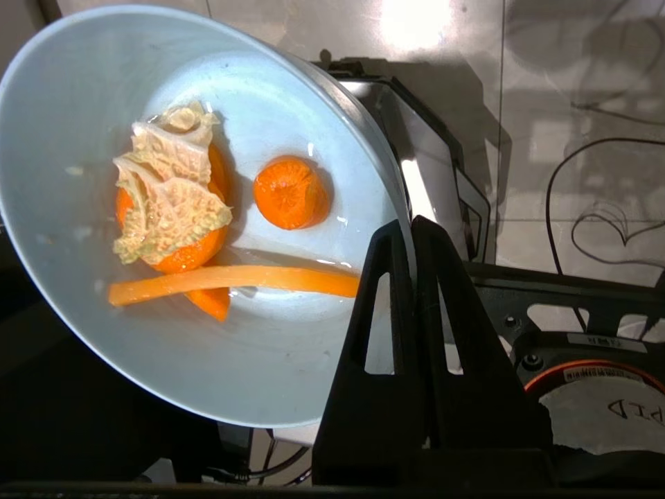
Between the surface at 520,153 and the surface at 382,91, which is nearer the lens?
the surface at 382,91

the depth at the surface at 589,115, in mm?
851 mm

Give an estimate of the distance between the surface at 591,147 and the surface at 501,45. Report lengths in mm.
280 mm

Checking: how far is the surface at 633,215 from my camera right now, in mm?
916 mm

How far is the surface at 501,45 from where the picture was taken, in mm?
843 mm

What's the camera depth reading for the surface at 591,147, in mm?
877 mm

